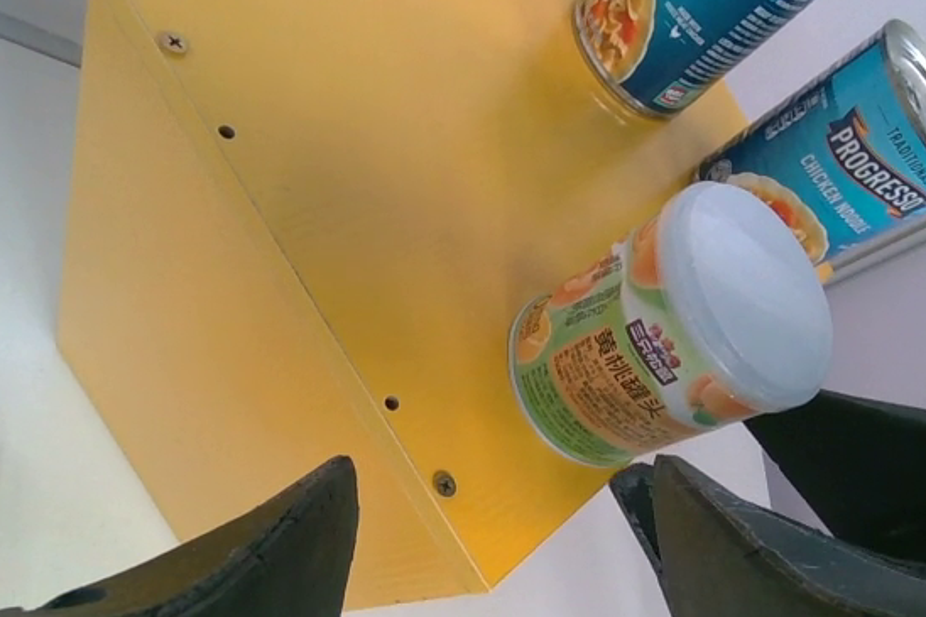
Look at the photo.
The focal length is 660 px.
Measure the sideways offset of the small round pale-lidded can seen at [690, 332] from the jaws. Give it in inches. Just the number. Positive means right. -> 2.1
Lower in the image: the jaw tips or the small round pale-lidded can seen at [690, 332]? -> the jaw tips
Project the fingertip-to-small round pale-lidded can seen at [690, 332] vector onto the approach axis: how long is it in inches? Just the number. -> 2.0
